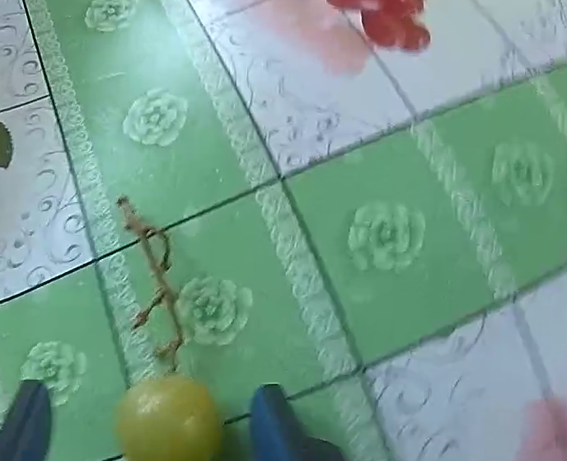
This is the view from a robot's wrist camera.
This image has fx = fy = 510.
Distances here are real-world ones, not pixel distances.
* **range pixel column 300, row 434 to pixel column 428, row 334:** 49 mm.
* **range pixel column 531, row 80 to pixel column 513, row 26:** 24 mm.
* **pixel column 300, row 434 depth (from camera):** 96 mm.
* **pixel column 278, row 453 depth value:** 91 mm.
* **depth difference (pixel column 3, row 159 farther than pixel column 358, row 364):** 28 mm.
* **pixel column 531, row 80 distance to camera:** 154 mm.
